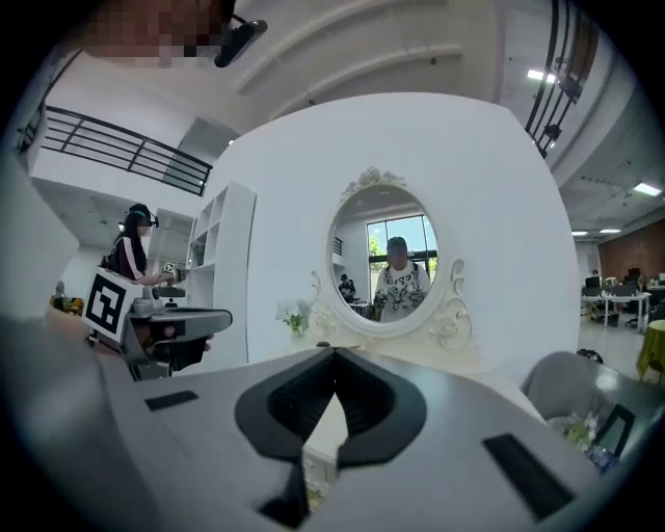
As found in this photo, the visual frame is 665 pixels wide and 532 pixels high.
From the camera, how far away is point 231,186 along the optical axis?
39.99 inches

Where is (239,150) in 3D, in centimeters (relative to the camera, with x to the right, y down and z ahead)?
(-139.7, -173.3, 175.6)

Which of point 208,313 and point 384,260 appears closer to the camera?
point 208,313

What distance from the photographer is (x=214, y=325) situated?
0.17 m

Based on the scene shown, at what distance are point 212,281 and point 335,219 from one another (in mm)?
1538

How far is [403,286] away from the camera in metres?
0.57

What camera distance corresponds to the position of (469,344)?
1.311ft

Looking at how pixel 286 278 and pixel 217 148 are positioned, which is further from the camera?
pixel 217 148

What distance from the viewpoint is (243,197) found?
1.11 meters

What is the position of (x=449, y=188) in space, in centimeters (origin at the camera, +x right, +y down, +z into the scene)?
(45.5, -32.0, 50.5)

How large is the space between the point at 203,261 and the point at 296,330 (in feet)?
4.17

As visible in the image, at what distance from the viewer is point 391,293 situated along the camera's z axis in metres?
0.59

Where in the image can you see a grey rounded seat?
(567, 379)

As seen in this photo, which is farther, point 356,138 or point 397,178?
point 356,138

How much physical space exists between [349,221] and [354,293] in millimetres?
333

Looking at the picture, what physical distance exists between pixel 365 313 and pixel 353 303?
6.3 centimetres

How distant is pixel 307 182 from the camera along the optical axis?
87.4cm

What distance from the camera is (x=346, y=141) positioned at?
30.50 inches
